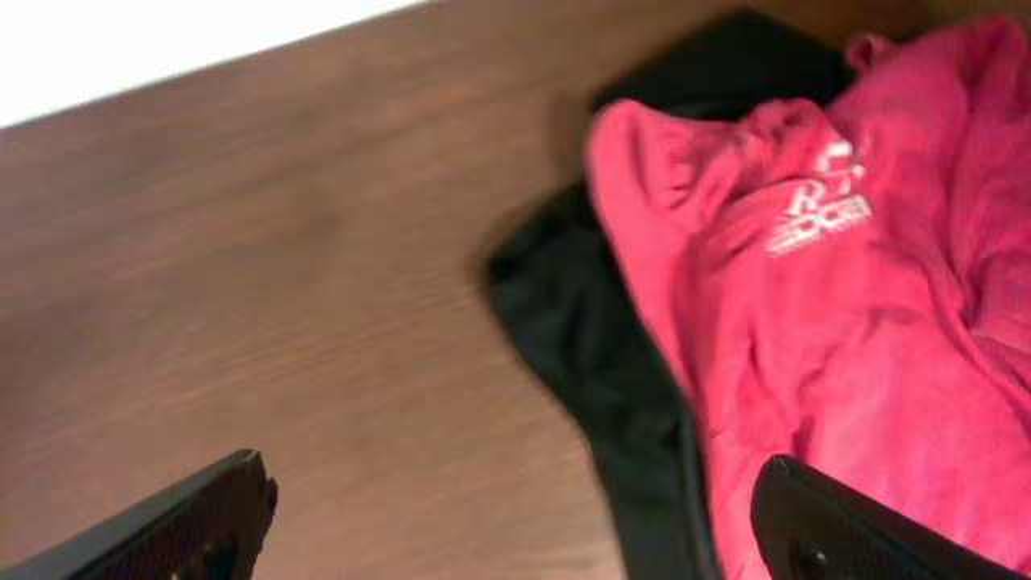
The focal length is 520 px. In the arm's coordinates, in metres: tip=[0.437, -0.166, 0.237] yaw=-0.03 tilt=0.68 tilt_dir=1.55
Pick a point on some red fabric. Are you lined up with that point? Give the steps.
Red fabric: pixel (817, 227)
Going straight down, the gripper lands at: (516, 440)
Offset right in the image ≈ 0.189 m
Offset up in the image ≈ 0.131 m
Image right, in the arm's axes = (cos(yaw), sin(yaw)) = (cos(-0.03), sin(-0.03)) = (1.000, -0.030)
Image up, in the arm's axes = (-sin(yaw), cos(yaw)) = (0.030, 1.000)
Move = offset right * image right + offset up * image up = 0.189 * (1.000, -0.030) + 0.131 * (0.030, 1.000) = (0.193, 0.125) m
New position = tip + move = (0.437, -0.166) + (0.193, 0.125) = (0.630, -0.041) m
Distance to move = sqrt(0.193^2 + 0.125^2) = 0.230 m
Lined up (within 0.02 m)? 0.230 >= 0.02, so no
